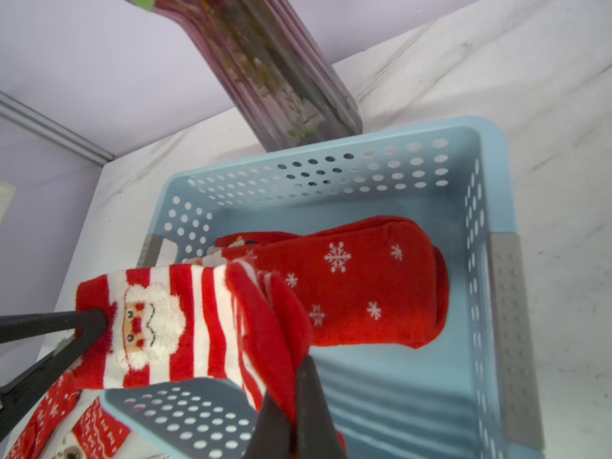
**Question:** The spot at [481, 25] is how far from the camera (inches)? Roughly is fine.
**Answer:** The distance between the lens and the spot at [481, 25] is 10 in.

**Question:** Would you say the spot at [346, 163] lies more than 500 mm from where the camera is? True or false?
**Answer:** False

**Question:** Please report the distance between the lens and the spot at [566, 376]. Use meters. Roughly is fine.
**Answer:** The camera is separated from the spot at [566, 376] by 0.17 m.

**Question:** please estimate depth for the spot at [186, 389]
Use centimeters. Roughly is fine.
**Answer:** Measured from the camera, the spot at [186, 389] is 25 cm away.

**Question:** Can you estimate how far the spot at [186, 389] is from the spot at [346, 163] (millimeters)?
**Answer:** In the real scene, the spot at [346, 163] and the spot at [186, 389] are separated by 253 mm, point to point.

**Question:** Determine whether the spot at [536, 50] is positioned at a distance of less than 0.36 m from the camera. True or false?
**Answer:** True

